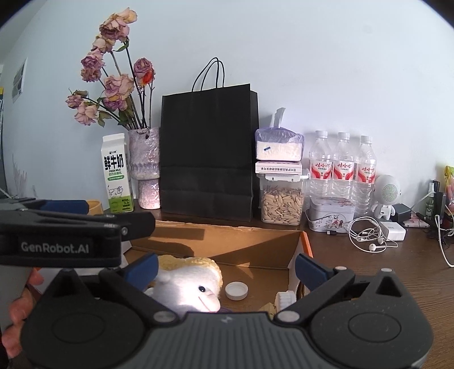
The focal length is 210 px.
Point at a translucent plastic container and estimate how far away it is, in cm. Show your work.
Pixel: (283, 191)
Endpoints: (260, 200), (303, 197)
Size in pixels = √((303 - 260)² + (200 - 197)²) = 43 px
True size ≈ 10.0 cm
Depth = focal length × true size / size in pixels = 210 × 10.0 / 43 = 48.8 cm
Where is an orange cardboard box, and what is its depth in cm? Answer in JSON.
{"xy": [257, 258], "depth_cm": 32.1}
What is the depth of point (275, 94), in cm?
50.0
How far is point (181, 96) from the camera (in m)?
0.49
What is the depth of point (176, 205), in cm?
56.5
